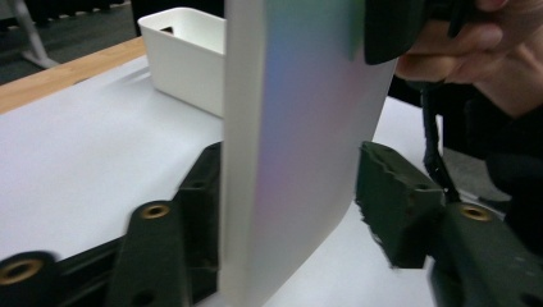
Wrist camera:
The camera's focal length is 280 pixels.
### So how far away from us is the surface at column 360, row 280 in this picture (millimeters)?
241 millimeters

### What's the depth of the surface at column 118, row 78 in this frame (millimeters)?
412 millimeters

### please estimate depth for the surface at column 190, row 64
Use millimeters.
340 millimeters

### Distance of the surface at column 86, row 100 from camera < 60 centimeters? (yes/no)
yes

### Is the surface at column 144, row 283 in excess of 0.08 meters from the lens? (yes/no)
no

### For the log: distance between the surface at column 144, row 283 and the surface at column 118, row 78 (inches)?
17.2 inches

